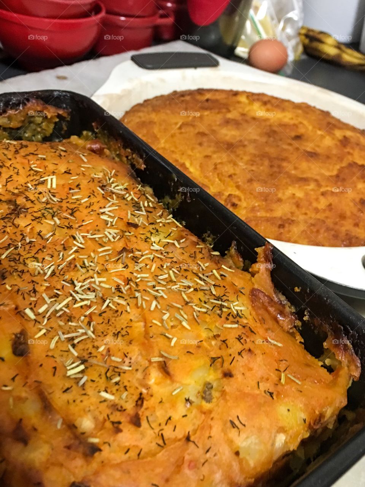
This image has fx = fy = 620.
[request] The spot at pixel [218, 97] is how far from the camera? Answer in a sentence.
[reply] I'd estimate 74.9 cm.
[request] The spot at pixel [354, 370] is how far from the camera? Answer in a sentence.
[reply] I'd estimate 47.3 cm.
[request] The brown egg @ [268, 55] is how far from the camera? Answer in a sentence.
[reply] I'd estimate 81.7 cm.
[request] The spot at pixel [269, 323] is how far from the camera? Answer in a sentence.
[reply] I'd estimate 49.2 cm.
